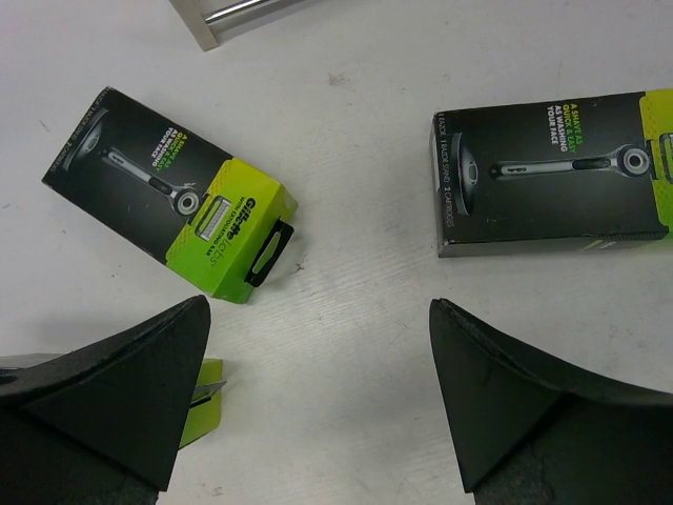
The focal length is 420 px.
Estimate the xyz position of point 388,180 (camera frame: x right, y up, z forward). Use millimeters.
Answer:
(45, 64, 343)

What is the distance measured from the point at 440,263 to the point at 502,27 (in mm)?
211

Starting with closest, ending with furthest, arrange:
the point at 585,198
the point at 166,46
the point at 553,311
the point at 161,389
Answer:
1. the point at 161,389
2. the point at 585,198
3. the point at 553,311
4. the point at 166,46

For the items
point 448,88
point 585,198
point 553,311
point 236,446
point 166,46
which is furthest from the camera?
point 166,46

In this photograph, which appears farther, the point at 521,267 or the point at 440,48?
the point at 440,48

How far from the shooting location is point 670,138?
262 millimetres

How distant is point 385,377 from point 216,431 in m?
0.14

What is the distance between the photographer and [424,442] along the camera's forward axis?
12.01 inches

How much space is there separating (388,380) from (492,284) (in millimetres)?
108

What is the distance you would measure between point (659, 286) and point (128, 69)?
0.50 metres

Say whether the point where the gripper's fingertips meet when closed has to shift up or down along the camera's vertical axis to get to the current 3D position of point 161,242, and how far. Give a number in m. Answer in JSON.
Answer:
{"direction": "up", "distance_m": 0.028}

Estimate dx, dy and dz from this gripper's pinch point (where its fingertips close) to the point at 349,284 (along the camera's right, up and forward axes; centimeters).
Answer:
(1.7, -0.5, 18.4)

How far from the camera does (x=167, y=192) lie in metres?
0.31

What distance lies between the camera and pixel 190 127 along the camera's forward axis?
38.1 centimetres

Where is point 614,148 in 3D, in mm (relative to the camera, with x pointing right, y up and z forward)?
(183, 71, 266)

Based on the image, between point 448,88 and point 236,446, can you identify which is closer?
point 236,446

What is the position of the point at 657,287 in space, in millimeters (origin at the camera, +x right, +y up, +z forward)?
(235, -22, 297)

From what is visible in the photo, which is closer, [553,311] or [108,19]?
[553,311]

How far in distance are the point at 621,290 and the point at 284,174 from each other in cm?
27.9

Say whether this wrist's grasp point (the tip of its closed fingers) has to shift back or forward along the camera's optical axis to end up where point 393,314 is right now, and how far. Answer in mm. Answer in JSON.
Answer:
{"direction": "forward", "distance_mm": 175}

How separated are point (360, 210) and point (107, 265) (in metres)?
0.23

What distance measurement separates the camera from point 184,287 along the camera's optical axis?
0.35 m

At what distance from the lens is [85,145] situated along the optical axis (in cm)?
33.1

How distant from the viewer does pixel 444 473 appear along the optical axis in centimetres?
29.9

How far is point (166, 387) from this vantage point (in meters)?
0.11

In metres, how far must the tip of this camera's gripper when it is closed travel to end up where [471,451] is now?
0.07

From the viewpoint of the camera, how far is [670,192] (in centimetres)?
25.7
